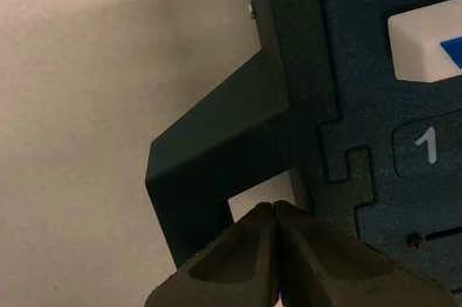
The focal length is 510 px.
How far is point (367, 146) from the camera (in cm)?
11.5
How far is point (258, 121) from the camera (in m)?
0.11
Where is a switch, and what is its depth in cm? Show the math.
Pixel: (442, 34)
Endpoints: (433, 5), (452, 77)
Apparent span = sqrt((452 - 433)^2 + (77 - 5)^2) = 74 px
True span: about 1.4 cm
Distance from the camera = focal length * true span / apparent span = 510 * 1.4 / 74 = 9.6 cm
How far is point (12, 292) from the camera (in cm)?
23.8
